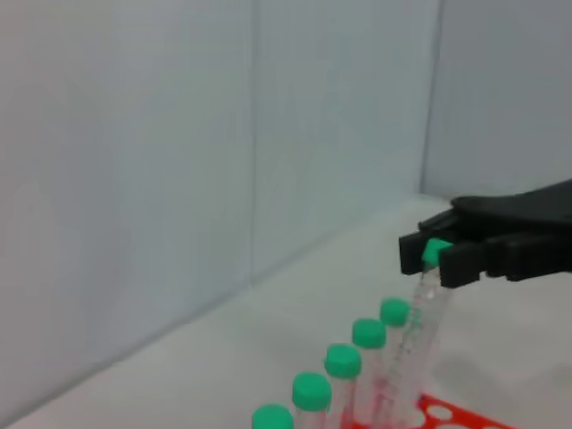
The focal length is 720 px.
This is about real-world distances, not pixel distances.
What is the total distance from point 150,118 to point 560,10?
1.724 feet

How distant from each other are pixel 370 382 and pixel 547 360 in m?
0.262

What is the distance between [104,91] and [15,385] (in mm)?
222

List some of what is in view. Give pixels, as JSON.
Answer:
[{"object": "test tube", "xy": [419, 322]}]

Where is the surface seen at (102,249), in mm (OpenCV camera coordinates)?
(-141, 27, 545)

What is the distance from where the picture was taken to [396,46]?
83.4cm

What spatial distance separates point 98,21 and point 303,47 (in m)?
0.252

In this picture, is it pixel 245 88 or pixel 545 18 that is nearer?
pixel 245 88

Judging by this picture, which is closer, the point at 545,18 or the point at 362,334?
the point at 362,334

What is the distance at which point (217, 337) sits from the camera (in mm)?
640

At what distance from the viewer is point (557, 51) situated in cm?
84.8

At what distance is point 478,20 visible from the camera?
886 millimetres

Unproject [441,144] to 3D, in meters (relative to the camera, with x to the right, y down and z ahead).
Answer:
(0.205, -0.093, 0.962)

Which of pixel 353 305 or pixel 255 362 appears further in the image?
pixel 353 305

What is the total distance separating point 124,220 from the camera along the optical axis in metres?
0.556

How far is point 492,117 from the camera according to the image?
0.914 m

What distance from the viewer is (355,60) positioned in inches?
30.28

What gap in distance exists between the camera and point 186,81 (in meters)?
0.567
